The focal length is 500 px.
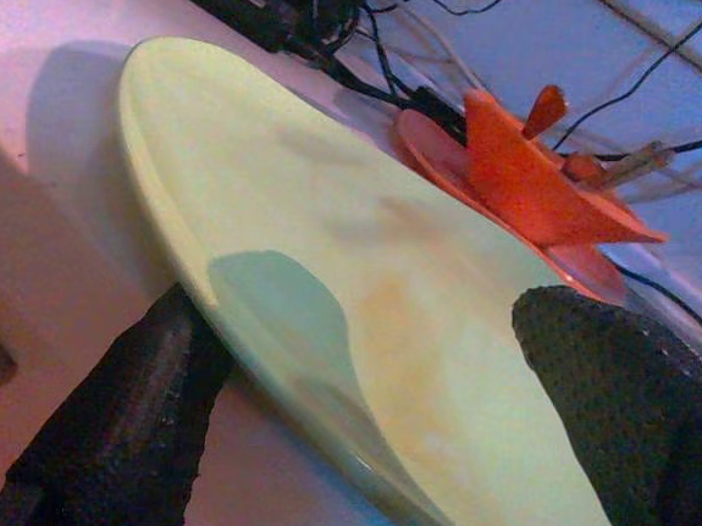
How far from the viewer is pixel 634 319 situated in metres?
0.080

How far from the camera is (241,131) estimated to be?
17.3cm

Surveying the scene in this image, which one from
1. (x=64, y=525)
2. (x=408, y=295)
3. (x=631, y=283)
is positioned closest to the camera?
(x=64, y=525)

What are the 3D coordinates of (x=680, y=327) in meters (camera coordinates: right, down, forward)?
(0.339, 0.067, 0.507)

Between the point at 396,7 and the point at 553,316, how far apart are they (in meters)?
0.565

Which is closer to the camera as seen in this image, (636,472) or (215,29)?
(636,472)

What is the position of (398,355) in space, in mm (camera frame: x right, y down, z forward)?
(13, 26, 138)

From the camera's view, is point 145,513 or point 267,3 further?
point 267,3

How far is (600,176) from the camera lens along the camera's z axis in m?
0.291

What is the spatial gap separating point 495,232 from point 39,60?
21.7 cm

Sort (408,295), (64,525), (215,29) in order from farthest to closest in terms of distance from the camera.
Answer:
(215,29)
(408,295)
(64,525)

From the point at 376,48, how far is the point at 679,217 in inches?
14.79

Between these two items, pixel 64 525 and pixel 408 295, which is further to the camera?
pixel 408 295

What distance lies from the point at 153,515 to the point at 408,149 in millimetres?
325

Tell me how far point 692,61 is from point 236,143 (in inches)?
20.06

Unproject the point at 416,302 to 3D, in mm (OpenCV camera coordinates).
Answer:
(23, 14, 169)

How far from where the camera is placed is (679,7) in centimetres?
46.7

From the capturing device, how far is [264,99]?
0.205 m

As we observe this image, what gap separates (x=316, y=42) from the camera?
438mm

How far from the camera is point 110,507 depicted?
0.187 ft

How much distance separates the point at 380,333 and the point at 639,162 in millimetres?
192

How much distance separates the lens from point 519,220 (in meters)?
0.360

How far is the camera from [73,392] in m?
0.063
